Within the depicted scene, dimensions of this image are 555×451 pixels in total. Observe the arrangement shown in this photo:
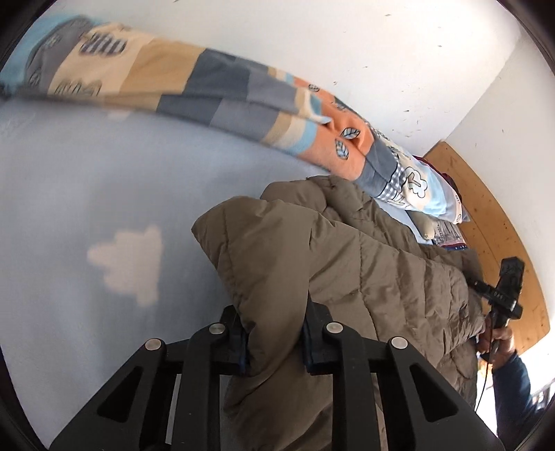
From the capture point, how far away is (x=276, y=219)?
0.114 m

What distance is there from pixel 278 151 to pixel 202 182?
0.750 feet

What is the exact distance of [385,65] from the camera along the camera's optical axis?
63.8 centimetres

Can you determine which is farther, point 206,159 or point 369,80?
point 369,80

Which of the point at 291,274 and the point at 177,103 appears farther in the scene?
the point at 177,103

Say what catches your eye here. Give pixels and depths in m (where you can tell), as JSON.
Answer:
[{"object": "curved wooden board", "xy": [493, 215]}, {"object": "wall", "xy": [312, 38]}, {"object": "bed sheet", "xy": [104, 194], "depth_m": 0.180}, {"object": "big jacket", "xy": [347, 264]}, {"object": "long patchwork pillow", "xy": [222, 94], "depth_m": 0.313}]

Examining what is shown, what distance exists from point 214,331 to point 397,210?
2.519 feet

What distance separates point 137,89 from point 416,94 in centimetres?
118.0

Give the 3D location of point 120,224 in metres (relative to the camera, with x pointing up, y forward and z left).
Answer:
(0.008, 0.176, 0.159)

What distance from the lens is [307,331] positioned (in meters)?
0.084

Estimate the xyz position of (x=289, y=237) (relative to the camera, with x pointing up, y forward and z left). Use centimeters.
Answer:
(-0.3, 11.0, -0.6)

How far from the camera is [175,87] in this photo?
27.6cm

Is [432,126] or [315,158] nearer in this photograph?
[315,158]

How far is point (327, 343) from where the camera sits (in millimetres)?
74

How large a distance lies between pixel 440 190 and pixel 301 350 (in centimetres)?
83.9

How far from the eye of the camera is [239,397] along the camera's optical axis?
7.6 cm

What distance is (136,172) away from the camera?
222mm

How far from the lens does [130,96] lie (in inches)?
9.96
